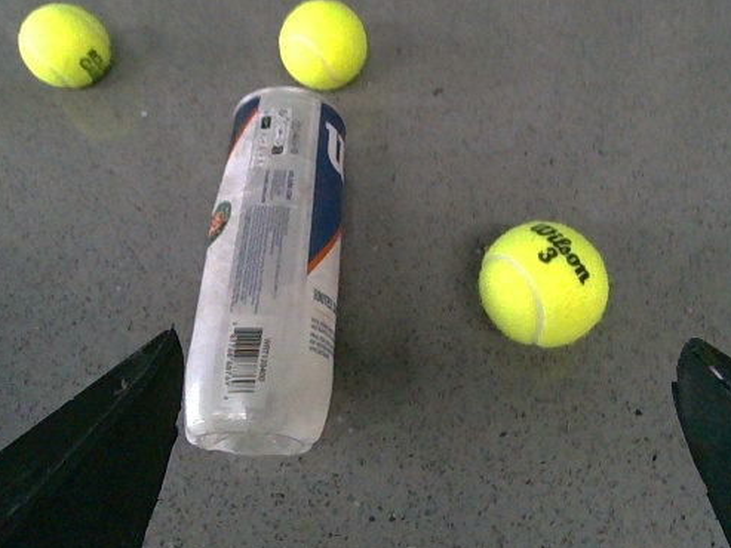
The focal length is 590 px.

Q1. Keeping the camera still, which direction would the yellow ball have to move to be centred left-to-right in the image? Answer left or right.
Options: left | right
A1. left

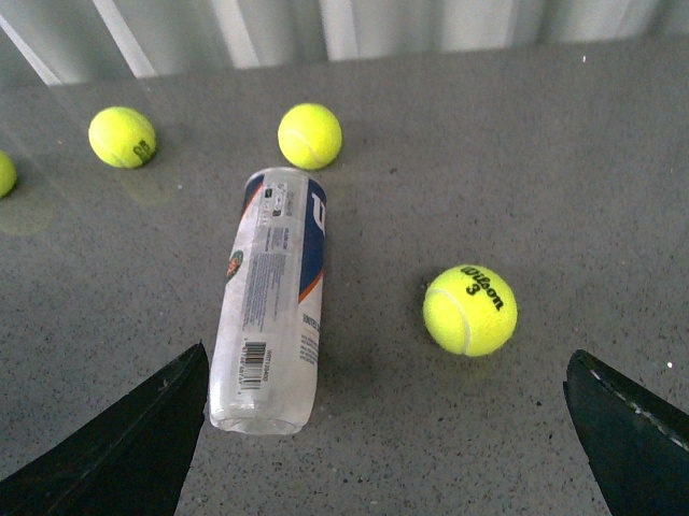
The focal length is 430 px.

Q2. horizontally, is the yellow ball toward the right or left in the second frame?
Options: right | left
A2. right

